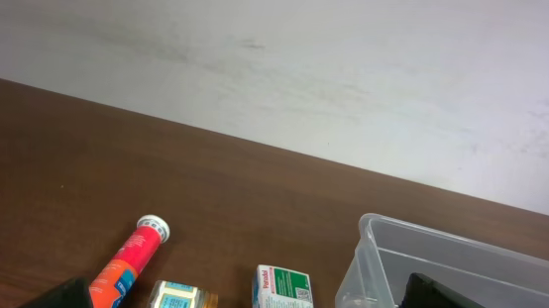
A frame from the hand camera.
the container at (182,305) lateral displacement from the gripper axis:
left: 0.050 m
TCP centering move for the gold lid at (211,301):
left: 0.030 m; down: 0.124 m
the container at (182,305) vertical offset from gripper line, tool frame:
down: 0.118 m
